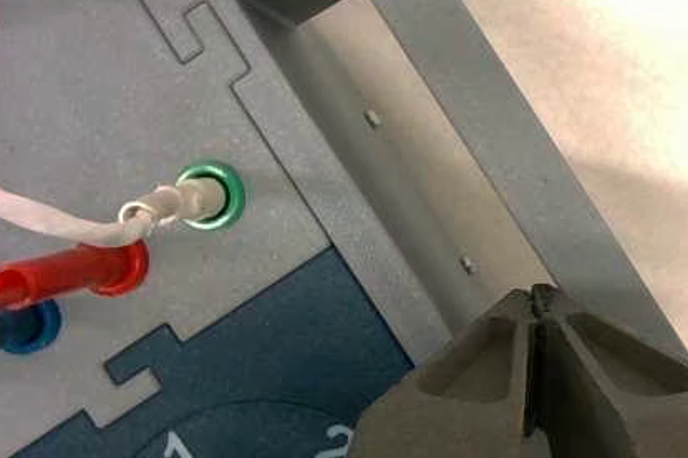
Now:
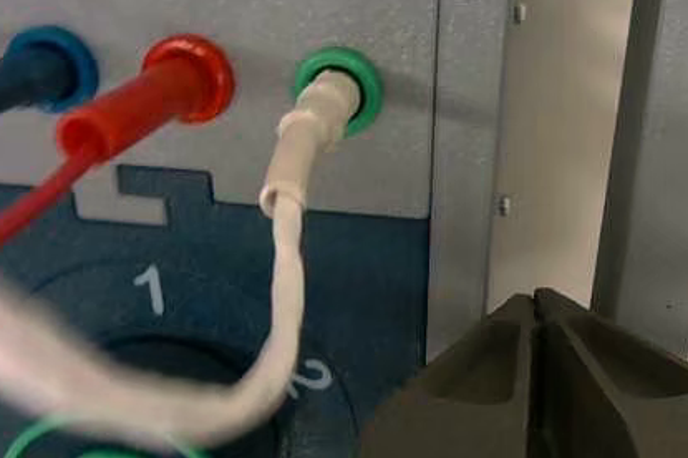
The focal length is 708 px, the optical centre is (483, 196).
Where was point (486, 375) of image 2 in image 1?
on the gripper
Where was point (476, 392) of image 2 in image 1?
on the gripper
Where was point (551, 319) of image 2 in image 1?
on the gripper
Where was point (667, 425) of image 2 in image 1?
on the gripper
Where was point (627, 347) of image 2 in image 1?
on the gripper
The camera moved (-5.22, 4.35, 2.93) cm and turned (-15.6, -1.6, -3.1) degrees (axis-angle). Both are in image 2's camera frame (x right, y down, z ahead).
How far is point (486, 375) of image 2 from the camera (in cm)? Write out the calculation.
Same point in image 1: it moves with the camera, so can't triangulate
Depth by eye: about 9.5 cm
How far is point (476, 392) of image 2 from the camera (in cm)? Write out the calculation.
Same point in image 1: it moves with the camera, so can't triangulate
Depth by eye: about 9.0 cm
